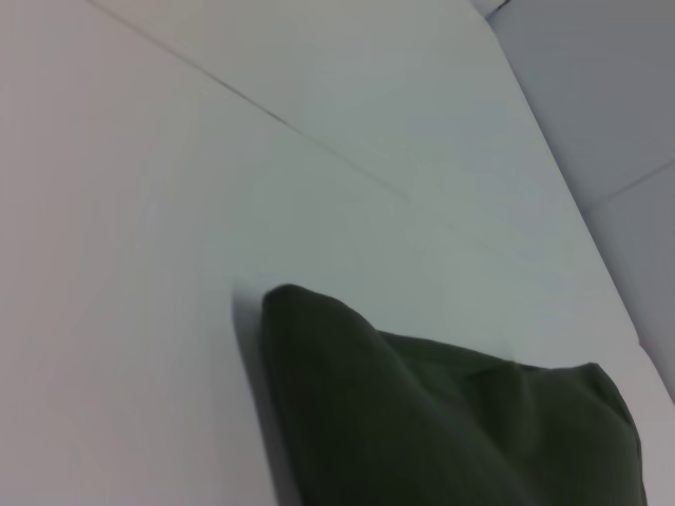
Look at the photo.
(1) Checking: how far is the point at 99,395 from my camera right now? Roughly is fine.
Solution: 7 inches.
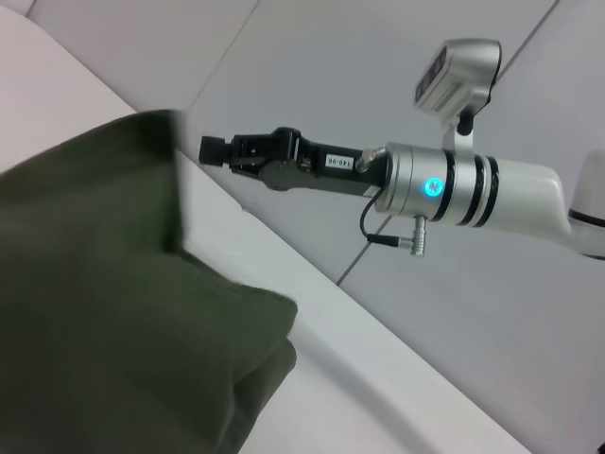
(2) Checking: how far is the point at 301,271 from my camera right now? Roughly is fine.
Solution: 32 inches.
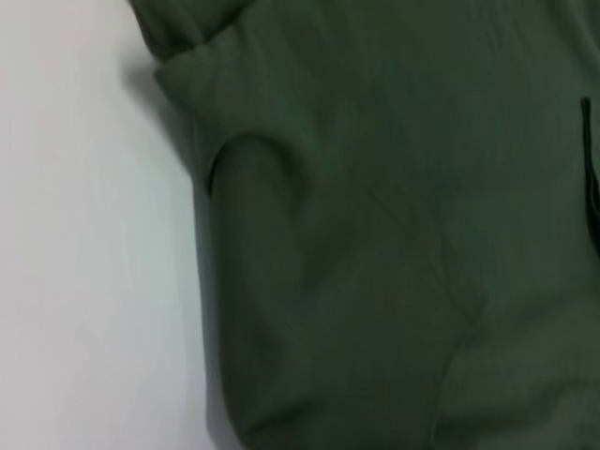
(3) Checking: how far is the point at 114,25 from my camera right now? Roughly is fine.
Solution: 8 inches.
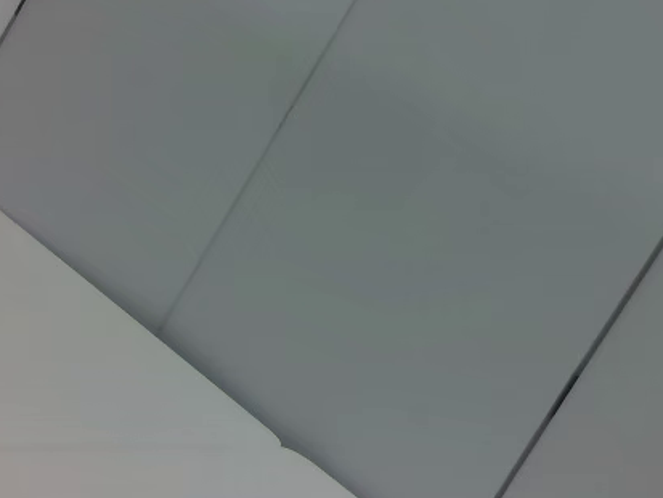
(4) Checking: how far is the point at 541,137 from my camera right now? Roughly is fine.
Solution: 36 inches.
